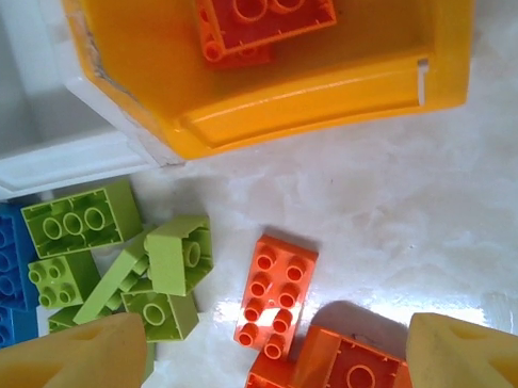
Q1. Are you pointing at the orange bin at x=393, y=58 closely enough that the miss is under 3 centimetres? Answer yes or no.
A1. No

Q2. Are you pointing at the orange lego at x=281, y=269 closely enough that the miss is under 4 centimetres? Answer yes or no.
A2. No

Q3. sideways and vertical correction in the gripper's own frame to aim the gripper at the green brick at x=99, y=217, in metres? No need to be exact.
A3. Left 0.10 metres; down 0.05 metres

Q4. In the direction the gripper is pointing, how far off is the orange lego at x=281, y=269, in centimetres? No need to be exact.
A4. 10 centimetres

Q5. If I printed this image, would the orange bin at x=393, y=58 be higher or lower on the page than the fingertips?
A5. Higher

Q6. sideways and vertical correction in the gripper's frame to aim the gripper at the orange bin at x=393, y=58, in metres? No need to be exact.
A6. Right 0.04 metres; up 0.05 metres

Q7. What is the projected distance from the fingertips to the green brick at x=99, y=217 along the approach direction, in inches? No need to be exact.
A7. 5 inches

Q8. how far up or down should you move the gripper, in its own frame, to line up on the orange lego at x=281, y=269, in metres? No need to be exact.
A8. Down 0.06 metres

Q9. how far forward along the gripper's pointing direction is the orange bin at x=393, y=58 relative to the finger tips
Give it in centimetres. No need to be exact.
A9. 8 centimetres

